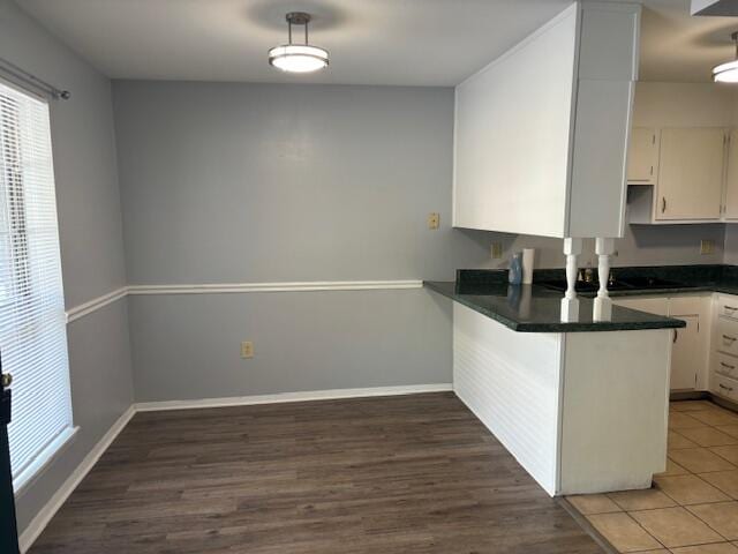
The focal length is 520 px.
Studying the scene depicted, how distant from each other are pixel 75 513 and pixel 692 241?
4679mm

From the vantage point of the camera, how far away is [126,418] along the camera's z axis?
11.9ft

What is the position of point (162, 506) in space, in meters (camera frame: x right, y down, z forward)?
(-1.04, 1.14, 2.59)

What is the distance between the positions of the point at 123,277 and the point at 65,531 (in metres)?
1.80

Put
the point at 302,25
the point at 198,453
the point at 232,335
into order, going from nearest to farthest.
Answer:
1. the point at 302,25
2. the point at 198,453
3. the point at 232,335

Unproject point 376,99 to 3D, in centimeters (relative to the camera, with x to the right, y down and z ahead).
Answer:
(6, -132, 388)

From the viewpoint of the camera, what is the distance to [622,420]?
2.63 metres

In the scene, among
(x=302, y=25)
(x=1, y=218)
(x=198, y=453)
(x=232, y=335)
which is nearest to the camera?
(x=1, y=218)

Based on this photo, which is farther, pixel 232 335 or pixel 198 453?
pixel 232 335

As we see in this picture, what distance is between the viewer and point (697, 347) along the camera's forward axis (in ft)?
12.7

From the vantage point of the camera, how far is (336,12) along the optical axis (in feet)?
7.93

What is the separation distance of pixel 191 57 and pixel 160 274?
1.54 meters

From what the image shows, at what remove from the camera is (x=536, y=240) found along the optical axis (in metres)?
4.06

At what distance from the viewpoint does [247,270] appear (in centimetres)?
388

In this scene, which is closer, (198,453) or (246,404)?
(198,453)

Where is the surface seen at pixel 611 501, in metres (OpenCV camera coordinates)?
(1.21, 1.12, 2.59)

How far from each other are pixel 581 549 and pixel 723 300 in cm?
245

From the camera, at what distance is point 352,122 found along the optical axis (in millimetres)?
3873

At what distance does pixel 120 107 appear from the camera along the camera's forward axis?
3.63 meters

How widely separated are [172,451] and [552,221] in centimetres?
259

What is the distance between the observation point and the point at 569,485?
8.66 feet

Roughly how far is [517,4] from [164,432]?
3250 millimetres
